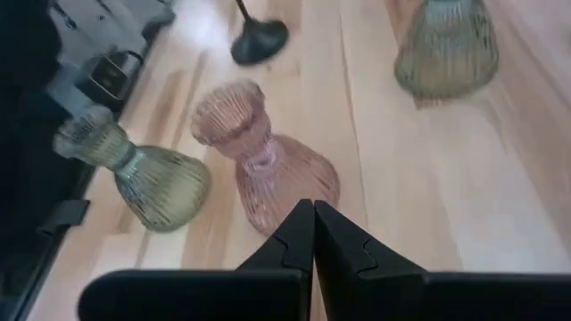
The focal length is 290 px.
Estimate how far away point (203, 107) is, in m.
0.162
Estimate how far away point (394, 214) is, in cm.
17.3
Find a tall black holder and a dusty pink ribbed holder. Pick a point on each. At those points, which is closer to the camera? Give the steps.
Tall black holder: pixel (262, 39), depth: about 30.5 cm
Dusty pink ribbed holder: pixel (286, 174), depth: about 17.8 cm
Depths: 17.8 < 30.5
Answer: dusty pink ribbed holder
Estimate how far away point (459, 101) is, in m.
0.199
